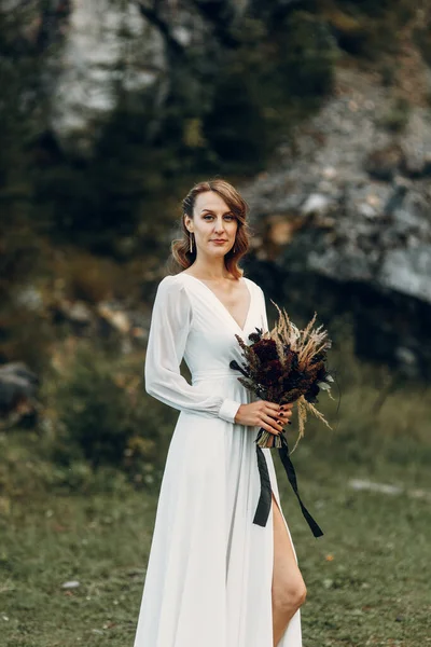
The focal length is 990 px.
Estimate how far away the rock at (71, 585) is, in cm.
629.3
